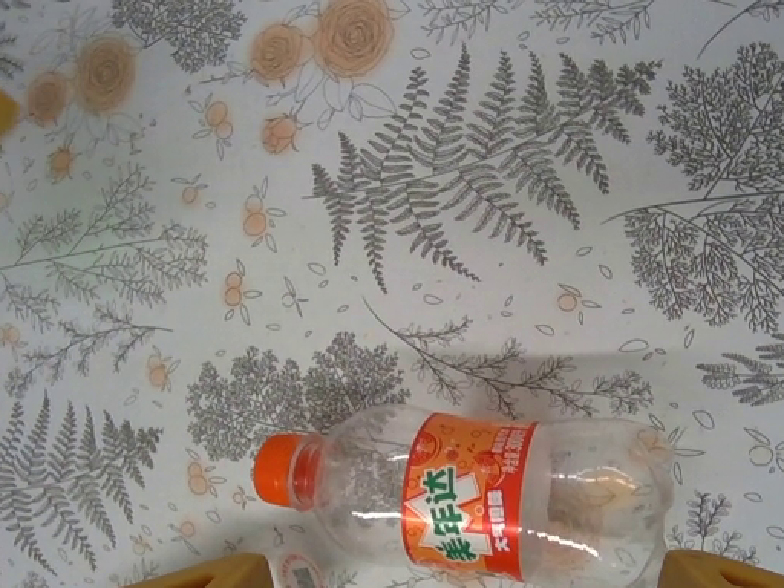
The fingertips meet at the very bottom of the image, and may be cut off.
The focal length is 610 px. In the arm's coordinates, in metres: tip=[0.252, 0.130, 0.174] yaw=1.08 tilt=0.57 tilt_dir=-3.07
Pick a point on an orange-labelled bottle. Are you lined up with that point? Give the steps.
Orange-labelled bottle: at (469, 509)
Where the gripper would land: (585, 458)
Error right in the image ≈ -0.033 m
Error up in the image ≈ -0.013 m
Image right, in the arm's axes = (cos(yaw), sin(yaw)) = (cos(1.08), sin(1.08)) = (0.471, 0.882)
Image up, in the arm's axes = (-sin(yaw), cos(yaw)) = (-0.882, 0.471)
Move = error right × image right + error up × image up = -0.033 × (0.471, 0.882) + (-0.013) × (-0.882, 0.471) = (-0.004, -0.035) m
New position = tip + move = (0.252, 0.130) + (-0.004, -0.035) = (0.248, 0.095) m
Distance to move = √((-0.004)² + (-0.035)²) = 0.035 m
Lined up (within 0.02 m)? 0.035 ≥ 0.02, so no
